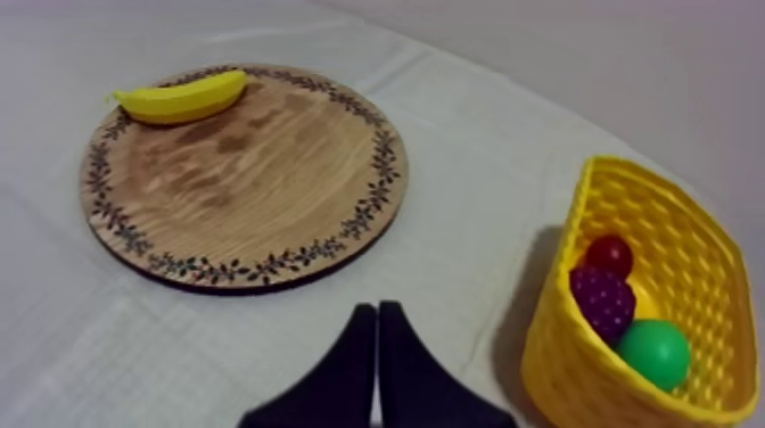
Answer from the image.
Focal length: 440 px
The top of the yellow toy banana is 3.5 cm above the table.
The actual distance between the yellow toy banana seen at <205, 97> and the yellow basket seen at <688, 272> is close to 49.9 cm.
